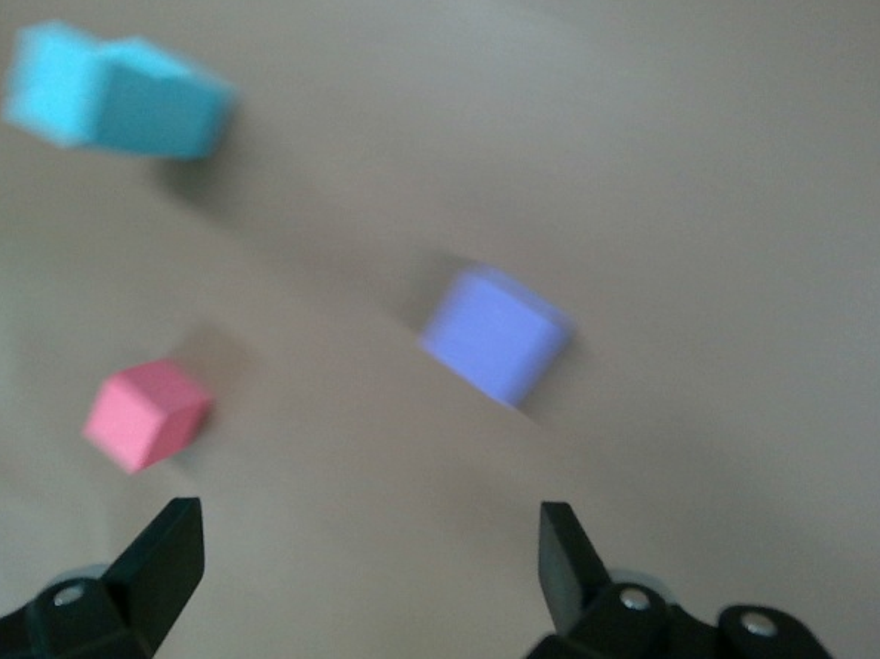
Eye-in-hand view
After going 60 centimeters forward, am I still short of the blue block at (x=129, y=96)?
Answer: No.
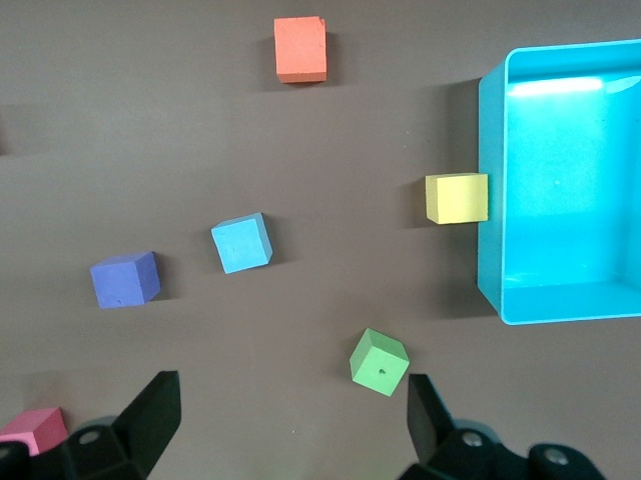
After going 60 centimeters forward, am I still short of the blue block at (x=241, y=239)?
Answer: No.
